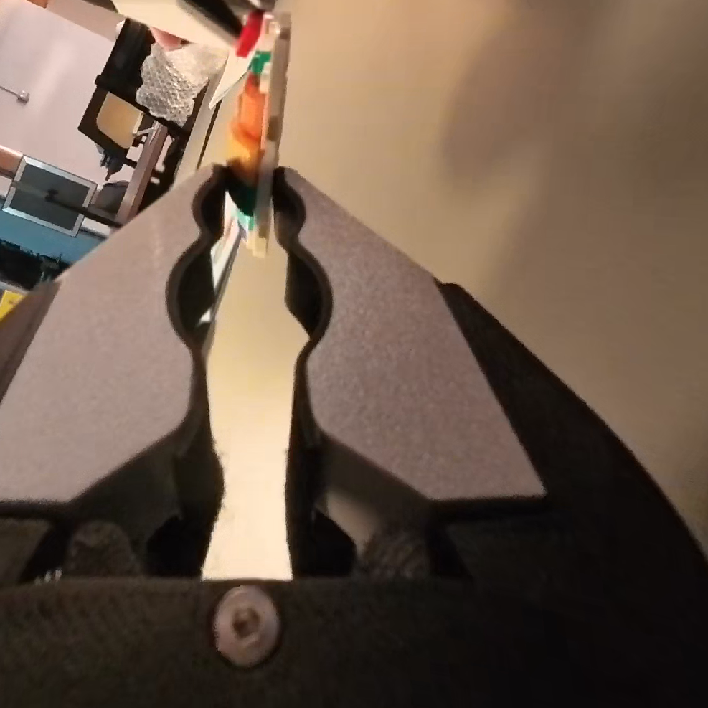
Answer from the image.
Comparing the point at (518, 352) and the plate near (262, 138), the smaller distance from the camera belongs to the point at (518, 352).
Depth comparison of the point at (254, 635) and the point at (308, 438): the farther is the point at (308, 438).
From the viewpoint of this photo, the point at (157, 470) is 6.9 cm away.
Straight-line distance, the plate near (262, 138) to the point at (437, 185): 10.1 cm.
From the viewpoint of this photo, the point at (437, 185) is 20.3 cm away.
